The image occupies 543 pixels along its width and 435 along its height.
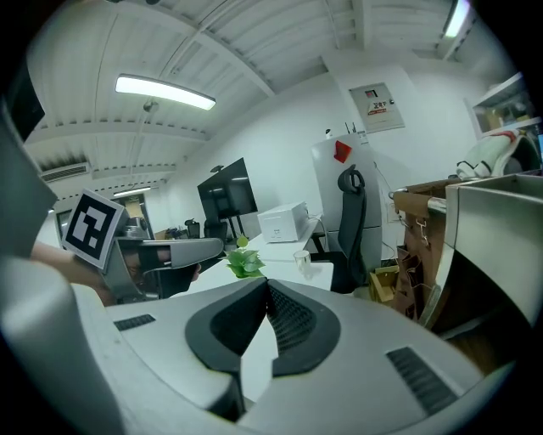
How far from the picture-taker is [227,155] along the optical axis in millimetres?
2255

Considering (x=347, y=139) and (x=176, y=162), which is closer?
(x=347, y=139)

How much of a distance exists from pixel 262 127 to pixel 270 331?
7.517 feet

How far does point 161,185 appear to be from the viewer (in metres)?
4.133

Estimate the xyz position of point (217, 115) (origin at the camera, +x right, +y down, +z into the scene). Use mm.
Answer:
(-937, -1849, 1920)

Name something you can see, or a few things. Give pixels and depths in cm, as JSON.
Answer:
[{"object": "cup", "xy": [302, 257], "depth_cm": 55.7}]

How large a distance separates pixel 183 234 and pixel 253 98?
404.1cm

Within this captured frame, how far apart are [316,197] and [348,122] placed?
3.430 ft

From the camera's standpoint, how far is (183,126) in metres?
1.863

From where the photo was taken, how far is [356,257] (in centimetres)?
70.1

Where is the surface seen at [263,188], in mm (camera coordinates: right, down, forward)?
(-81, -451, 2040)

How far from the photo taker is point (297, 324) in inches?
2.55

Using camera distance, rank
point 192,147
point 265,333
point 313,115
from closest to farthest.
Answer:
point 265,333, point 313,115, point 192,147

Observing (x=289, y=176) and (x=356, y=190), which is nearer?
(x=356, y=190)

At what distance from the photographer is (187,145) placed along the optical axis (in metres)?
2.608

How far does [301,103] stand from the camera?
141.3 centimetres

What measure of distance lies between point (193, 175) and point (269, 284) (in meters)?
3.596

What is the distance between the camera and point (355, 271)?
66.5cm
